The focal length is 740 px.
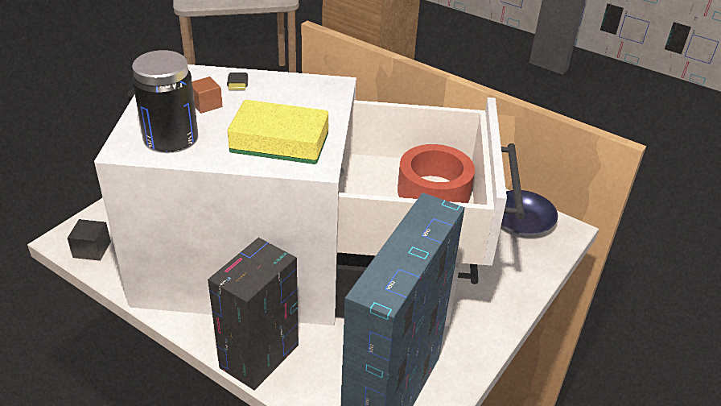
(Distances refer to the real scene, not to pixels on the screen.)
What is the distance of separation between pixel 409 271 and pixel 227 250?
0.318 metres

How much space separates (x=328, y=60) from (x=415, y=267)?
34.82 inches

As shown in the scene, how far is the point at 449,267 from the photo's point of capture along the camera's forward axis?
88.1cm

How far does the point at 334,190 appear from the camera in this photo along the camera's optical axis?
2.965 feet

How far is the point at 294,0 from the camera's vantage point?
264.1 centimetres

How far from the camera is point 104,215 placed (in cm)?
122.6

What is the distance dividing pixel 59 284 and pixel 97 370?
36.1cm

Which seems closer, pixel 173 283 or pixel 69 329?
pixel 173 283

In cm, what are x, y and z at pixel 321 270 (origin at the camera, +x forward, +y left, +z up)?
(99.3, 5.3, -9.1)

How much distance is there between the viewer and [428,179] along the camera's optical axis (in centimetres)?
111.3

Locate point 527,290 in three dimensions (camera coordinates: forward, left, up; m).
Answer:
(1.133, -0.257, -0.134)

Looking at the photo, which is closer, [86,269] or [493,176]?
[493,176]

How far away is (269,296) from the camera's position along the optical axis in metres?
0.904

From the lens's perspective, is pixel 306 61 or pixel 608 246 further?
pixel 306 61

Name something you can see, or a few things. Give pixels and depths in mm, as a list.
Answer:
- cube [88,239]: 1117 mm
- sponge [278,131]: 913 mm
- plug [237,80]: 1051 mm
- box [401,308]: 730 mm

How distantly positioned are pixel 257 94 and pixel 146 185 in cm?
21.6

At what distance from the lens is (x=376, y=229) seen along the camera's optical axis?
95.6 cm

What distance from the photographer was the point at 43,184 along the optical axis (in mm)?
2509
